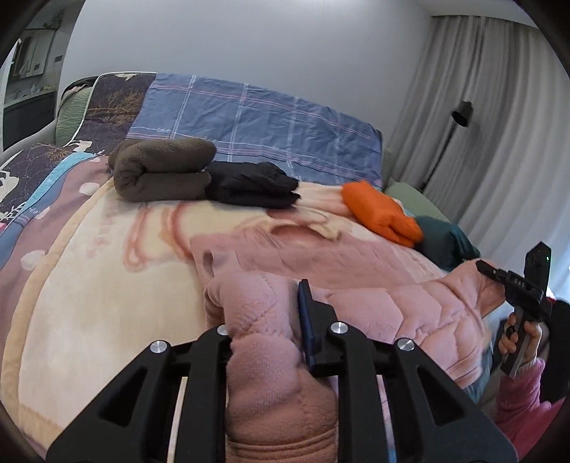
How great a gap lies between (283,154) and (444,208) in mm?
1068

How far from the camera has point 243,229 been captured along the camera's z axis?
42.8 centimetres

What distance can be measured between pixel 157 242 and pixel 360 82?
1615 millimetres

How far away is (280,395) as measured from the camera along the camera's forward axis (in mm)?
61

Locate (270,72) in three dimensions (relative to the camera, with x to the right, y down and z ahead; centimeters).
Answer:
(-6.4, -96.5, 108.4)

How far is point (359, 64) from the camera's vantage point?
115.8cm

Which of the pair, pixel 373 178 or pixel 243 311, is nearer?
pixel 243 311

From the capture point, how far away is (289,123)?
3.732 feet

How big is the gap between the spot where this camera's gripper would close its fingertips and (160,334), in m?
0.186

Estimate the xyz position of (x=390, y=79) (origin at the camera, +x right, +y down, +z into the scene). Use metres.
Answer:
(0.856, -1.184, 1.255)

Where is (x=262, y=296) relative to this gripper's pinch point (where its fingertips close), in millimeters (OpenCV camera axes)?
(-9, -3, -30)

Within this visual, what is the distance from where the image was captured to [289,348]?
0.079m

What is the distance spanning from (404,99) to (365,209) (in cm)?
143.6

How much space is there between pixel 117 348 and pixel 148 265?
14.8cm

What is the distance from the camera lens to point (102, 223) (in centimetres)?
33.8

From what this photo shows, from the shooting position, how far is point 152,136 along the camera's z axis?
853 millimetres

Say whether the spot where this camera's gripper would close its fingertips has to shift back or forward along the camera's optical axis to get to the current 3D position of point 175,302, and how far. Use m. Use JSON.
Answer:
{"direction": "forward", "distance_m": 0.124}

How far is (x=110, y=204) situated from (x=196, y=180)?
0.227 m

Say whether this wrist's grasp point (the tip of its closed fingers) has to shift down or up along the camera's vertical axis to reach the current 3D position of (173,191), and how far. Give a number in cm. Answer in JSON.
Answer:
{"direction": "up", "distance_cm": 12.6}

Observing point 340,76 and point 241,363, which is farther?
point 340,76

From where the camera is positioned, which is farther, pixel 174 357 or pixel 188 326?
pixel 188 326

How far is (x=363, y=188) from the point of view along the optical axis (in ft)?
2.562

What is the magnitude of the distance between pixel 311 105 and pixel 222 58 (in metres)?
0.624

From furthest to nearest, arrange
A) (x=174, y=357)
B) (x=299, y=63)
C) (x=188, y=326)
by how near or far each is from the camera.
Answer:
(x=299, y=63) > (x=188, y=326) > (x=174, y=357)

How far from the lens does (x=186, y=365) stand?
2.62 inches

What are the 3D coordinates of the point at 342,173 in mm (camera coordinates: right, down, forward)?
(366, -339, 1243)

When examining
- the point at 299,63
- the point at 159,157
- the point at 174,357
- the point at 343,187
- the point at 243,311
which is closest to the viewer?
the point at 174,357
